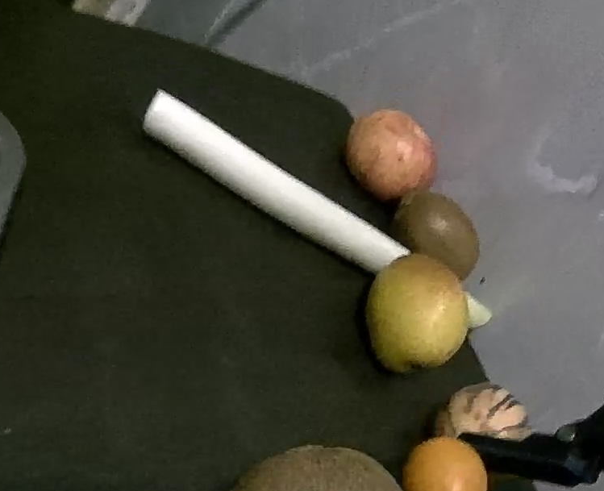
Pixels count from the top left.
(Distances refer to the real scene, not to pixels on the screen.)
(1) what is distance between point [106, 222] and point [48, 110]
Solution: about 7.3 centimetres
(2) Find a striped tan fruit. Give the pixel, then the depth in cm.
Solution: [484, 414], 27.1 centimetres
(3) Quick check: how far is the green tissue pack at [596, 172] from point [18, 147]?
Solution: This photo doesn't show any green tissue pack.
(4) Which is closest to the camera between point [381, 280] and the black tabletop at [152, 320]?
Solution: the black tabletop at [152, 320]
